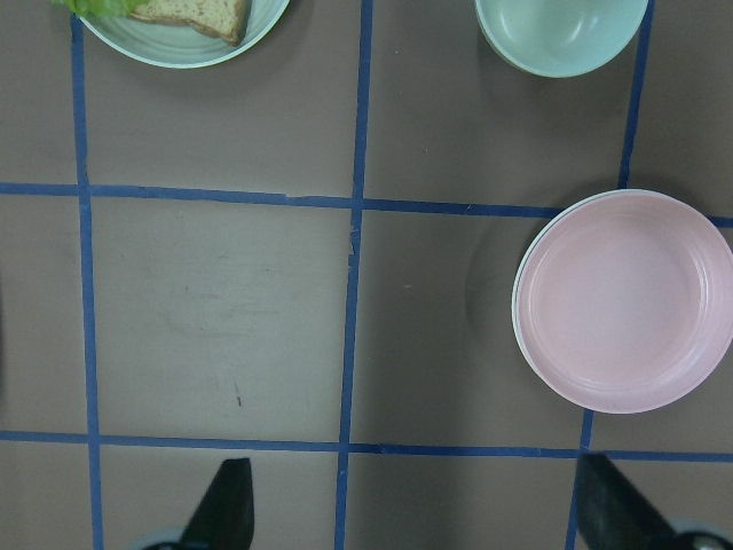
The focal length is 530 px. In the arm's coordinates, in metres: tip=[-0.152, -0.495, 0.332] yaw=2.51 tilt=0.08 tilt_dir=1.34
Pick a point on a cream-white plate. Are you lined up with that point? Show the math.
Cream-white plate: at (168, 46)
Going straight down, the gripper lands at: (370, 271)
Gap right in the picture ≈ -0.168 m
Gap up in the picture ≈ 0.198 m
Picture right, in the arm's axes = (cos(yaw), sin(yaw)) = (cos(2.51), sin(2.51)) = (-0.807, 0.590)
Picture up, in the arm's axes = (-sin(yaw), cos(yaw)) = (-0.590, -0.807)
Move = gap right × picture right + gap up × picture up = -0.168 × (-0.807, 0.590) + 0.198 × (-0.590, -0.807) = (0.019, -0.259) m
Target = tip + move = (-0.152, -0.495) + (0.019, -0.259) = (-0.133, -0.754) m
Distance to move = √(0.019² + (-0.259)²) = 0.260 m
Lined up (within 0.02 m)? 0.260 ≥ 0.02, so no
